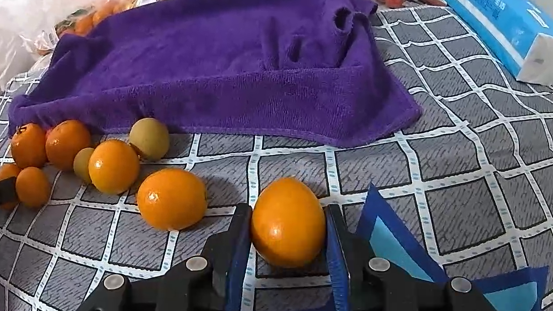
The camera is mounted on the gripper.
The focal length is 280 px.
the small orange at pixel (x=288, y=221)_width - 3.0 centimeters
the blue tissue pack at pixel (x=507, y=20) depth (from camera) - 17.1 centimeters
estimated depth of the small orange at pixel (x=288, y=221) - 10.2 centimeters
